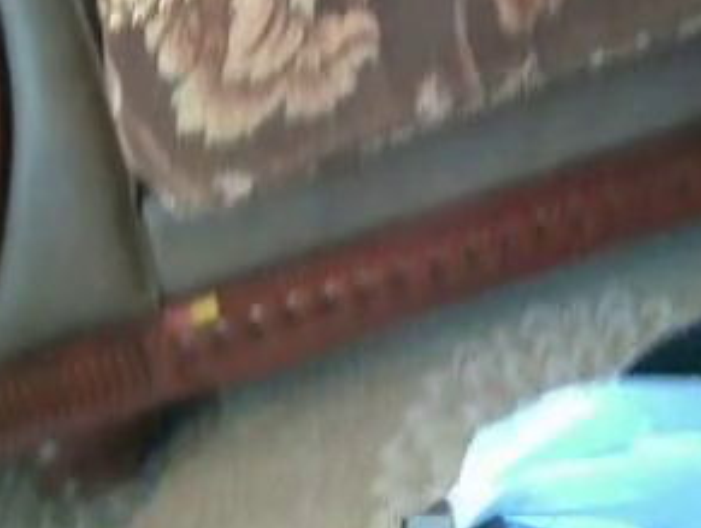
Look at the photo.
(1) How much greater is the camera distance to the spot at [6, 348] than to the spot at [299, 44]?
[a] 73 cm [b] 156 cm [c] 34 cm [d] 16 cm
Solution: d
(2) From where this photo was taken, how far away is the spot at [629, 34]?
[a] 70 cm [b] 108 cm
Solution: a
(3) Along the viewing direction, how far away is the spot at [49, 145]?
[a] 153 cm [b] 78 cm [c] 301 cm [d] 39 cm
Solution: b
